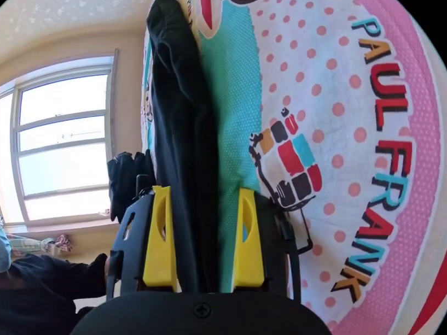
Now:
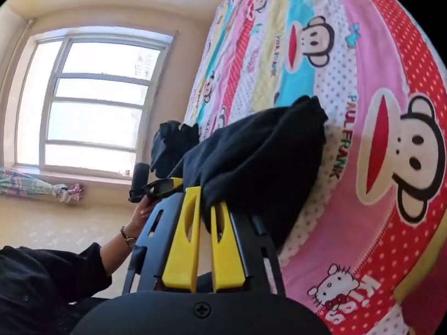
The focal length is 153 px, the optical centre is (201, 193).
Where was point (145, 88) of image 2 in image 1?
[102, 118]
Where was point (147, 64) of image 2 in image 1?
[97, 92]
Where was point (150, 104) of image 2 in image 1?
[109, 134]
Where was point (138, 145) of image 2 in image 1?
[108, 180]
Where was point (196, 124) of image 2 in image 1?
[148, 150]
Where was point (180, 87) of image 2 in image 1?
[136, 107]
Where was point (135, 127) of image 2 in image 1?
[103, 161]
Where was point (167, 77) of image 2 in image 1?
[119, 101]
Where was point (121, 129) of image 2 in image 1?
[89, 167]
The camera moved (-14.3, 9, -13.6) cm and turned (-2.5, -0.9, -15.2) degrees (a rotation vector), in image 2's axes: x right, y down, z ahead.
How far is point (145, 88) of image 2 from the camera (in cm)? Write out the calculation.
Match in image 1: (102, 118)
Lens distortion: too large to triangulate
Estimated depth ≈ 138.5 cm
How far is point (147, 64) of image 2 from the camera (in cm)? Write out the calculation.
Match in image 1: (97, 92)
Lens distortion: too large to triangulate
Estimated depth ≈ 126.6 cm
